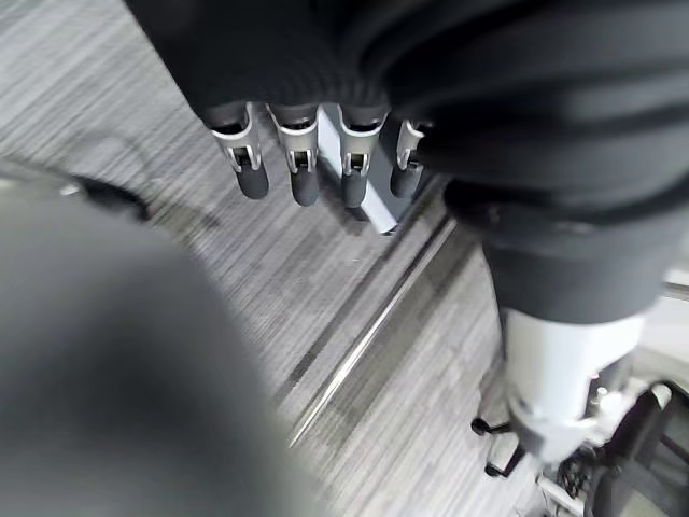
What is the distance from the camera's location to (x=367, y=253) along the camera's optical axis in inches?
32.17

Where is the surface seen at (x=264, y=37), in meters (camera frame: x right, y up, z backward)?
(-0.016, 0.044, -0.061)

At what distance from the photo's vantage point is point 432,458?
3.961ft

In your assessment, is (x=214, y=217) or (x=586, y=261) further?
(x=214, y=217)

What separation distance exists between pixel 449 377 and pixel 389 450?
31.5 cm

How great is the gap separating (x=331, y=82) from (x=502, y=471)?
1543mm

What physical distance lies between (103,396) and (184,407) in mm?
20

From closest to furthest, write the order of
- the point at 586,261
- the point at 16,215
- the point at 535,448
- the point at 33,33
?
the point at 586,261, the point at 16,215, the point at 535,448, the point at 33,33

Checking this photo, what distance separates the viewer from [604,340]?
0.245ft

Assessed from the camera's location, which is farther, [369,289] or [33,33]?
[369,289]

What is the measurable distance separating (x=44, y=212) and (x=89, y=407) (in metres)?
0.088

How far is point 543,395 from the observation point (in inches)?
4.57

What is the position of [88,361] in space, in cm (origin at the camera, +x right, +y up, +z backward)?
(-7.4, -2.4, -9.6)

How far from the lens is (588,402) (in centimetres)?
11.7

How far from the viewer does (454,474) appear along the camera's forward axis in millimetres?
1312

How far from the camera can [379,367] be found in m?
0.946

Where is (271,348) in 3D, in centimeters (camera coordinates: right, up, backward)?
(-16.8, -15.2, -72.0)

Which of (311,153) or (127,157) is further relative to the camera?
(127,157)

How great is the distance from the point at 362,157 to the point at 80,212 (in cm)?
11.9

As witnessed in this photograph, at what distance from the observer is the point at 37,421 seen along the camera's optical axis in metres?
0.081

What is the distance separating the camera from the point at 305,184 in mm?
176

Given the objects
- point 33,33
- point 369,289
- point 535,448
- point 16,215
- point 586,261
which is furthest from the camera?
point 369,289

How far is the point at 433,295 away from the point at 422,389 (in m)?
0.321
